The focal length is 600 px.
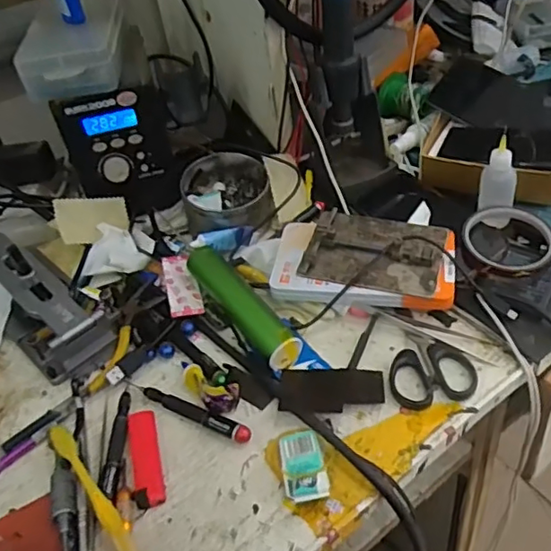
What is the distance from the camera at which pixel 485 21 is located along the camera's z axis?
94.5 centimetres

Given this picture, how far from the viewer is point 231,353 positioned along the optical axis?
556 mm

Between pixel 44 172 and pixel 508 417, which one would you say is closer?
pixel 508 417

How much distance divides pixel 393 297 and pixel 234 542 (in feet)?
0.793

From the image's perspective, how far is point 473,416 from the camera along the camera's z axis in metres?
0.479

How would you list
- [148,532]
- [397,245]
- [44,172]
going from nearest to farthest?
[148,532] → [397,245] → [44,172]

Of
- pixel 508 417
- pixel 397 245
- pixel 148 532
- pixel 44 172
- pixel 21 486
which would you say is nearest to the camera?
pixel 148 532

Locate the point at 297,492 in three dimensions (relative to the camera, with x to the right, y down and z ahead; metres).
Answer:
(0.016, 0.157, 0.444)

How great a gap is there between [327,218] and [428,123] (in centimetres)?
23.1

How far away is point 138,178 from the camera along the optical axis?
68.4 centimetres

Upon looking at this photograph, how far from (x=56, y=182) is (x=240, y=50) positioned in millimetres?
280

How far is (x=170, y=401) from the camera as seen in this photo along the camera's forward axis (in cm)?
52.1

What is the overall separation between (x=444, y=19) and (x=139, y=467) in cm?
83.0

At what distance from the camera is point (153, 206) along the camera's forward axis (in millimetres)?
689

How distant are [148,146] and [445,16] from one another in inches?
23.01

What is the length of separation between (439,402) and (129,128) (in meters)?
0.428

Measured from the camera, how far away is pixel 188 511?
455mm

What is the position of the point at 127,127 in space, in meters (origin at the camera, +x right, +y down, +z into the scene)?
(-0.160, -0.160, 0.655)

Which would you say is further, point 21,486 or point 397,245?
point 397,245

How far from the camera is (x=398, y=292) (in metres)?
0.540

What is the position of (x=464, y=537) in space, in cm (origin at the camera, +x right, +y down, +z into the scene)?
(24.9, 34.3, 79.2)

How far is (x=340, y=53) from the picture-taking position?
23.88 inches
